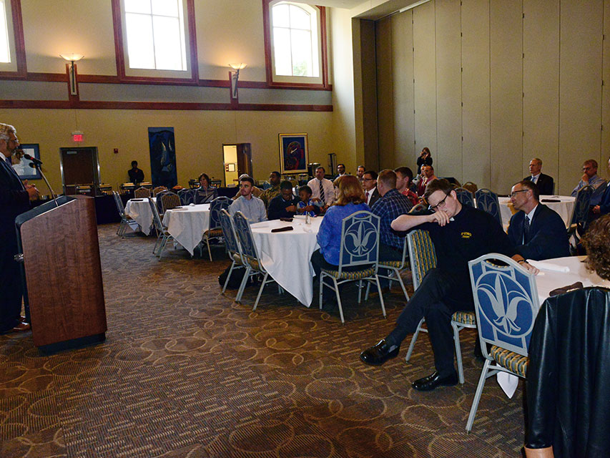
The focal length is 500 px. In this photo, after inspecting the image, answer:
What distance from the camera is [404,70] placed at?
595 inches

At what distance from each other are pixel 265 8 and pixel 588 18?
9264 mm

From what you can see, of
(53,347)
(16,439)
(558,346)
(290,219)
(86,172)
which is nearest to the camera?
(558,346)

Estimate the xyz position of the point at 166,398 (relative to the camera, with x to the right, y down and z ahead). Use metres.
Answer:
(-0.89, 1.08, 3.24)

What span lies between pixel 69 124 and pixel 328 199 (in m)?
8.29

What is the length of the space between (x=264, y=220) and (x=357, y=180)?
2.41m

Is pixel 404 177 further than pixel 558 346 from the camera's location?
Yes

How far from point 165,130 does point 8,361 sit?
38.4 feet

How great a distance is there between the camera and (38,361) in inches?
154

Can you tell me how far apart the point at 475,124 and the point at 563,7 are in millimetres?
3325

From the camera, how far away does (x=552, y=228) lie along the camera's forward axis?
3.61 metres

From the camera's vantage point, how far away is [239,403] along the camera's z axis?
3120mm

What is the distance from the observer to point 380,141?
16.5 meters

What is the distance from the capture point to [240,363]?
3746 millimetres

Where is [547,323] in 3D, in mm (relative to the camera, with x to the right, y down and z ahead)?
(659, 258, 1360)

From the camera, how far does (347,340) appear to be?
4107 millimetres

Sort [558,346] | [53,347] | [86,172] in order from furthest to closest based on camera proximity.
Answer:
[86,172] > [53,347] > [558,346]

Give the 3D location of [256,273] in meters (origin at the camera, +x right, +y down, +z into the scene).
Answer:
(-0.54, 0.49, 5.63)

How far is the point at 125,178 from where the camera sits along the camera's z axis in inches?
569

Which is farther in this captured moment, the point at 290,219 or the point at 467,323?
the point at 290,219

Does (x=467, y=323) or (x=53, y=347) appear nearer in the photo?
(x=467, y=323)

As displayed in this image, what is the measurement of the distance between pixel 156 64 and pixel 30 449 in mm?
13615

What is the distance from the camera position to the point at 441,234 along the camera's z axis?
3.36 meters
